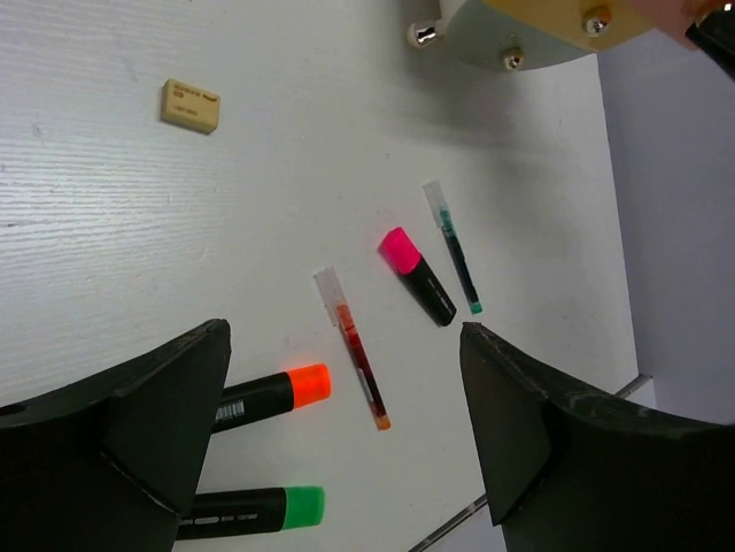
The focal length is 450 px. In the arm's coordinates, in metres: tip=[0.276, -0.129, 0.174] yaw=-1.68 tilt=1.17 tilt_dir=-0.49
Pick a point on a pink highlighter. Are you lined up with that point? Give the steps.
Pink highlighter: pixel (399, 250)
Spot straight below the gripper: (172, 336)
Offset right in the image ≈ 0.176 m
Offset up in the image ≈ 0.075 m
Image right, in the arm's axes = (cos(yaw), sin(yaw)) = (cos(-1.68), sin(-1.68)) = (-0.109, -0.994)
Image up, in the arm's axes = (-sin(yaw), cos(yaw)) = (0.994, -0.109)
Move = offset right × image right + offset up × image up = 0.176 × (-0.109, -0.994) + 0.075 × (0.994, -0.109) = (0.055, -0.183) m
Target = tip + move = (0.276, -0.129) + (0.055, -0.183) = (0.331, -0.312) m
Distance to move = √(0.055² + (-0.183)²) = 0.191 m
Lined up (within 0.02 m)? 0.191 ≥ 0.02, so no
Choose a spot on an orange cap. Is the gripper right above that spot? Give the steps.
Orange cap: pixel (310, 382)
Spot straight below the gripper: (172, 336)
Offset right in the image ≈ 0.090 m
Offset up in the image ≈ -0.030 m
Image right, in the arm's axes = (cos(yaw), sin(yaw)) = (cos(-1.68), sin(-1.68)) = (-0.109, -0.994)
Image up, in the arm's axes = (-sin(yaw), cos(yaw)) = (0.994, -0.109)
Move = offset right × image right + offset up × image up = 0.090 × (-0.109, -0.994) + (-0.030) × (0.994, -0.109) = (-0.040, -0.086) m
Target = tip + move = (0.276, -0.129) + (-0.040, -0.086) = (0.236, -0.215) m
Distance to move = √((-0.040)² + (-0.086)²) = 0.095 m
Lined up (within 0.02 m)? 0.095 ≥ 0.02, so no
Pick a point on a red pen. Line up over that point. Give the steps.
Red pen: pixel (327, 282)
Spot straight below the gripper: (172, 336)
Offset right in the image ≈ 0.112 m
Offset up in the image ≈ 0.042 m
Image right, in the arm's axes = (cos(yaw), sin(yaw)) = (cos(-1.68), sin(-1.68)) = (-0.109, -0.994)
Image up, in the arm's axes = (-sin(yaw), cos(yaw)) = (0.994, -0.109)
Move = offset right × image right + offset up × image up = 0.112 × (-0.109, -0.994) + 0.042 × (0.994, -0.109) = (0.030, -0.116) m
Target = tip + move = (0.276, -0.129) + (0.030, -0.116) = (0.306, -0.245) m
Distance to move = √(0.030² + (-0.116)²) = 0.120 m
Already lined up (within 0.02 m)? 0.120 ≥ 0.02, so no
